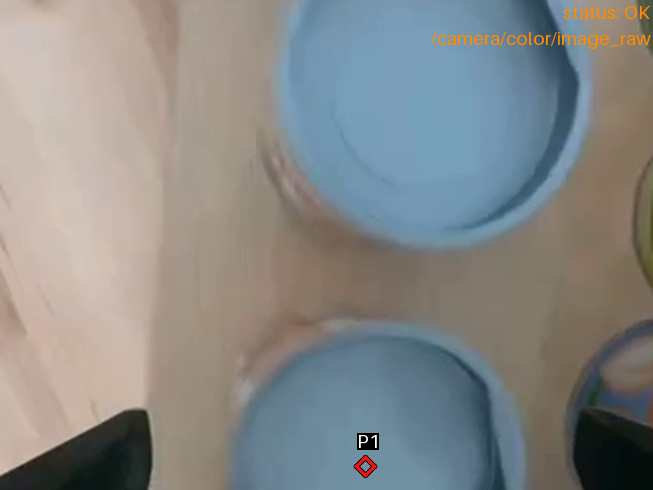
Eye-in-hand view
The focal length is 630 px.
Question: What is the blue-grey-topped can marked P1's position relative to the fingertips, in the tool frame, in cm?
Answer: 0.0 centimetres to the left, 1.8 centimetres down, 1.7 centimetres forward

